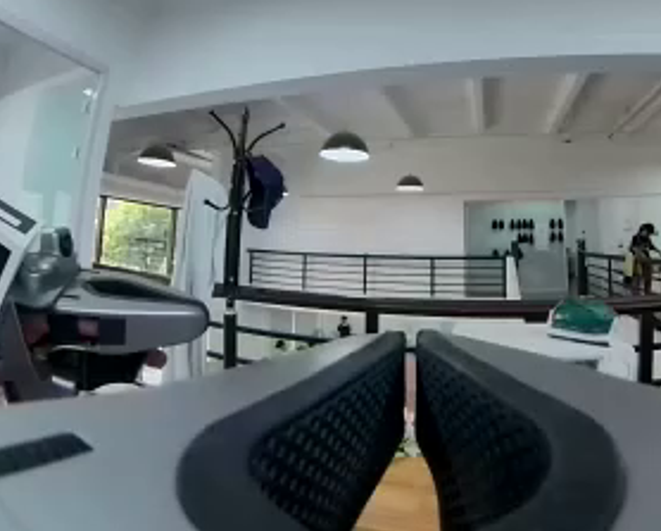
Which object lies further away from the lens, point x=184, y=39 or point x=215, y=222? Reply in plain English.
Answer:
I think point x=184, y=39.
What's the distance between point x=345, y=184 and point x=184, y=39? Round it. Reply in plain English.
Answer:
Best guess: 4.9 meters.
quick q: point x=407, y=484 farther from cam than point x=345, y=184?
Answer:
Nope.
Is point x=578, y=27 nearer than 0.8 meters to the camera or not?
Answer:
Nope.
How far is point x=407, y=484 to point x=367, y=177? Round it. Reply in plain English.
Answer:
Around 6.4 meters.
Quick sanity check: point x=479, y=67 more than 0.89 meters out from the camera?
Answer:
Yep.
